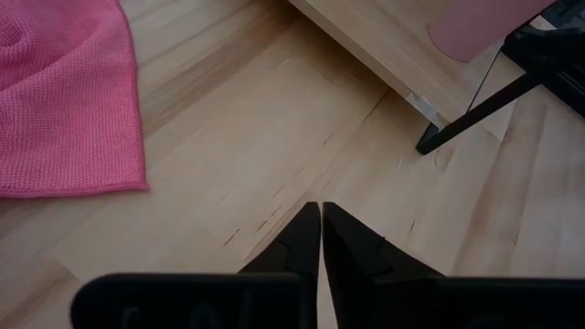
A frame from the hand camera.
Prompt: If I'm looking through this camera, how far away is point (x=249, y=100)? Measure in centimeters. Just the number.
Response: 25.0

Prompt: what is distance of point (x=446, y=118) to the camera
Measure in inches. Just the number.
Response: 9.9

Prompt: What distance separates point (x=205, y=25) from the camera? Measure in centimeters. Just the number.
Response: 26.8

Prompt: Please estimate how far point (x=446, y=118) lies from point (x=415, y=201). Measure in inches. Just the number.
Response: 3.0

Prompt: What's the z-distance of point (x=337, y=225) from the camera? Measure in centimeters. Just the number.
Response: 8.4

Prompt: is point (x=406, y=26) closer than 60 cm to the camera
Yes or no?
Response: Yes.

